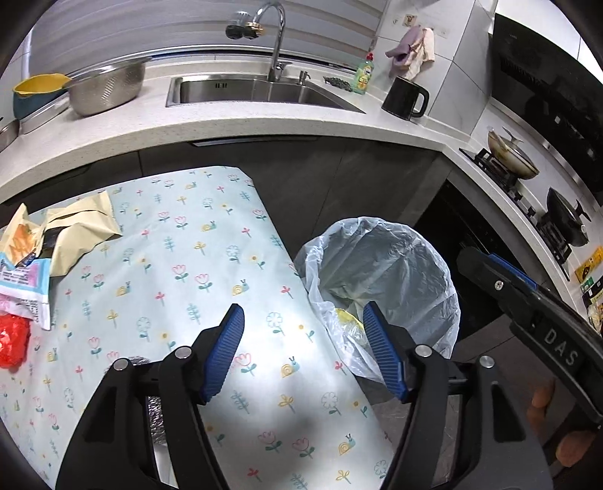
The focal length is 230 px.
- est. distance the floral counter at (181, 264) to the spot at pixel (338, 297) (meters): 0.39
- real distance the spot at pixel (306, 373) to the spot at pixel (319, 254) (meters): 0.15
- the floral counter at (181, 264) depth value (meters): 0.24
- measured depth of the spot at pixel (319, 254) (meters): 0.29
- range to the spot at pixel (338, 297) (meters): 0.54
- the spot at pixel (226, 212) range from camera (meters): 0.31
- range the spot at pixel (348, 405) to the spot at pixel (226, 212) (meters): 0.28
- camera depth of the spot at pixel (348, 405) (meters): 0.18
